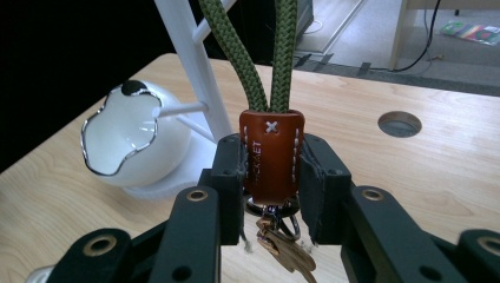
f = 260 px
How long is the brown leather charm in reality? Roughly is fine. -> roughly 3 cm
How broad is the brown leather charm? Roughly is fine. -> roughly 2 cm
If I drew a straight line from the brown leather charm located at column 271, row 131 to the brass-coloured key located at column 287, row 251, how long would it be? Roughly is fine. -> roughly 6 cm
